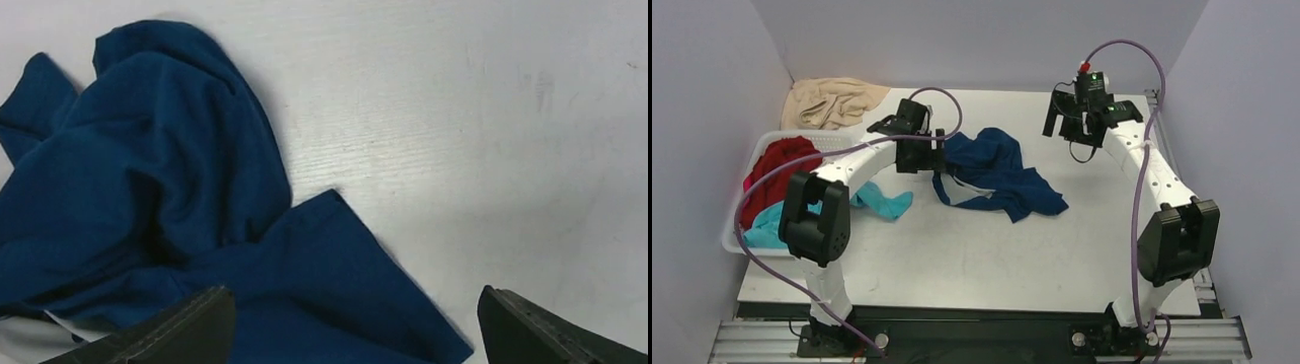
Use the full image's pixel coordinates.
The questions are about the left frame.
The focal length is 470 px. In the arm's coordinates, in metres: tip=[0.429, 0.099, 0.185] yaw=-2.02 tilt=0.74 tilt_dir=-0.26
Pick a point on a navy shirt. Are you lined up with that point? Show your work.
Navy shirt: at (156, 222)
Spot straight below the gripper: (396, 223)
Gap right in the picture: about -0.161 m
Gap up in the picture: about 0.001 m
Picture right, in the arm's axes = (cos(yaw), sin(yaw)) = (cos(-2.02), sin(-2.02)) = (-0.434, -0.901)
Picture up, in the arm's axes = (-sin(yaw), cos(yaw)) = (0.901, -0.434)
Move = gap right * picture right + gap up * picture up = -0.161 * (-0.434, -0.901) + 0.001 * (0.901, -0.434) = (0.071, 0.145) m
Goal = tip + move = (0.429, 0.099) + (0.071, 0.145) = (0.500, 0.244) m
Distance to move = sqrt(0.071^2 + 0.145^2) = 0.161 m
Lined up (within 0.02 m)? 0.161 >= 0.02, so no
